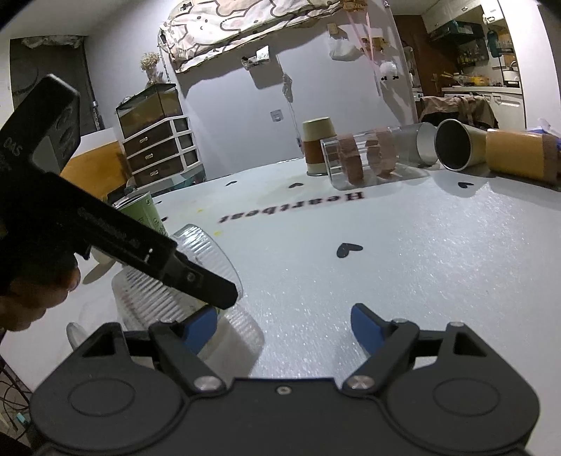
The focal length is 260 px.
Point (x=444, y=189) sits 12 in from the camera.
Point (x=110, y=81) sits 44 in from the camera.
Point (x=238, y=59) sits 40 in from the camera.
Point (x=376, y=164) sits 14 in from the camera.
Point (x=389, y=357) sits 3 in from the camera.
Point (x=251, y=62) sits 40 in from the camera.
